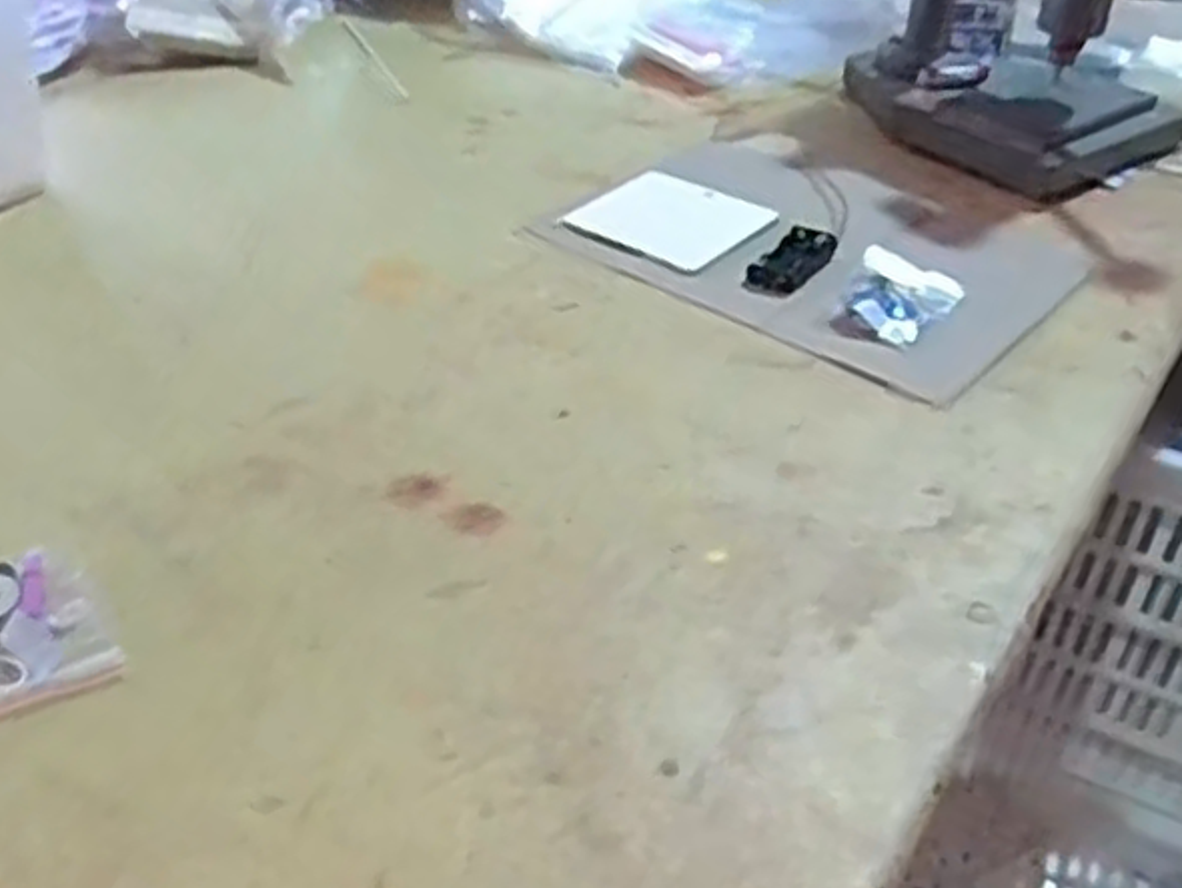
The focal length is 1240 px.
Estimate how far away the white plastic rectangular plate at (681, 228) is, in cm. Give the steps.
Edges: (559, 222), (778, 215)
Actual span ≈ 13.4 cm
Span in pixels = √((778 - 559)² + (222 - 215)²) = 219 px
Distance from the camera = focal length × actual span / span in pixels = 1240 × 13.4 / 219 = 75.9 cm
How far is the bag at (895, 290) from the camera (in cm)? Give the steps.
Edges: (861, 258), (961, 301)
Actual span ≈ 5.9 cm
Span in pixels = √((961 - 861)² + (301 - 258)²) = 109 px
Distance from the camera = focal length × actual span / span in pixels = 1240 × 5.9 / 109 = 67.1 cm
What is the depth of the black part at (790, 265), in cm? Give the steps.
Edges: (757, 291), (826, 230)
Actual span ≈ 5.3 cm
Span in pixels = √((826 - 757)² + (291 - 230)²) = 92 px
Distance from the camera = focal length × actual span / span in pixels = 1240 × 5.3 / 92 = 71.4 cm
